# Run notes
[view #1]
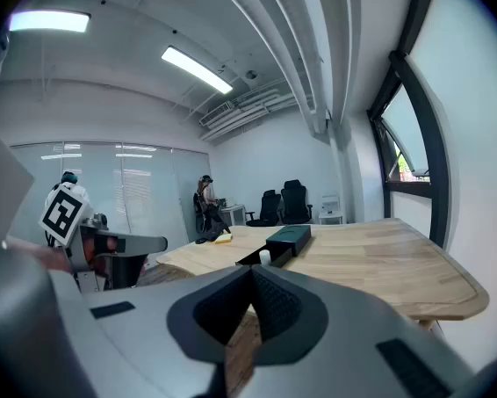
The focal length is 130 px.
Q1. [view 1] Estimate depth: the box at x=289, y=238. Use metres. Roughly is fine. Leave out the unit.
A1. 0.6

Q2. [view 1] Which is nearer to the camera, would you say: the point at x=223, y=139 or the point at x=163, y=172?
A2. point at x=163, y=172

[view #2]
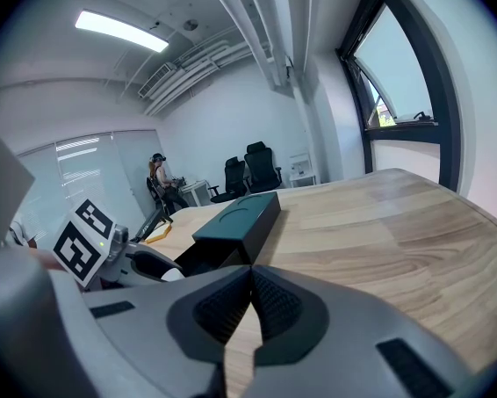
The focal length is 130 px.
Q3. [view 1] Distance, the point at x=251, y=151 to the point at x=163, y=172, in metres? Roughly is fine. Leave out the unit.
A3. 2.1

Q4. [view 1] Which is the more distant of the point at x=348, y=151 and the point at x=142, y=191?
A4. point at x=142, y=191

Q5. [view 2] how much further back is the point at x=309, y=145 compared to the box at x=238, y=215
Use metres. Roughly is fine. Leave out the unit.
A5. 1.4

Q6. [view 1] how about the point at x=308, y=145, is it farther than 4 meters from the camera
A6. No.

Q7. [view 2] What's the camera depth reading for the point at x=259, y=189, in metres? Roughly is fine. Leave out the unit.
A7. 2.1

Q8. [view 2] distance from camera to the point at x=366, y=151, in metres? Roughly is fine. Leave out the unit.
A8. 1.0

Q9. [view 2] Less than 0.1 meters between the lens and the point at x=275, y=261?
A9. No.

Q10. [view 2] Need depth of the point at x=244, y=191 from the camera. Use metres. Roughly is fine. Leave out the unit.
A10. 2.4

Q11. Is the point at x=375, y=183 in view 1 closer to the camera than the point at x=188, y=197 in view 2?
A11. Yes.

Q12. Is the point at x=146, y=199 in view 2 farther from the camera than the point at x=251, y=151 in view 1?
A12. No.

